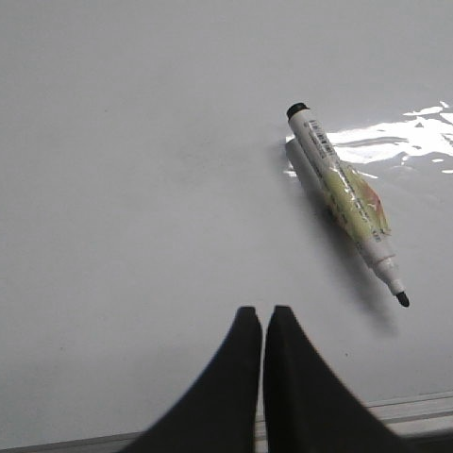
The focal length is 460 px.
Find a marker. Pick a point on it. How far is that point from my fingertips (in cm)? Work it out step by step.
Where the fingertips would meet: at (262, 339), depth ≈ 11.6 cm
Marker: at (354, 203), depth ≈ 25.2 cm
Ahead = object depth - fingertip depth = 25.2 - 11.6 = 13.6 cm
Right of the fingertips ≈ 4.9 cm
Down from the fingertips ≈ -3.5 cm
Total distance = sqrt(ahead^2 + right^2 + down^2) = sqrt(13.6^2 + 4.9^2 + (-3.5)^2) = 14.9 cm
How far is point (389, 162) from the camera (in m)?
0.290
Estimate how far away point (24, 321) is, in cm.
25.4
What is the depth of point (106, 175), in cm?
28.8
